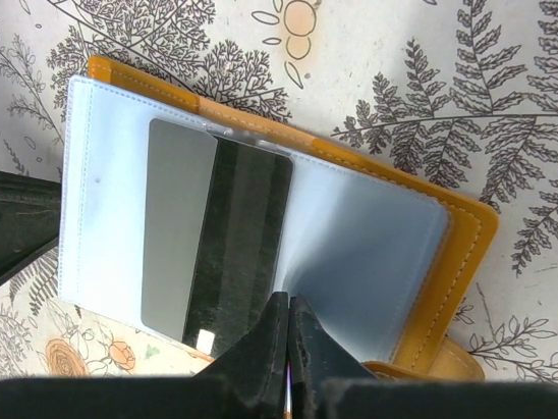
**Question:** distance gripper fingertips→the grey card?
**Answer:** The gap is 49 millimetres.

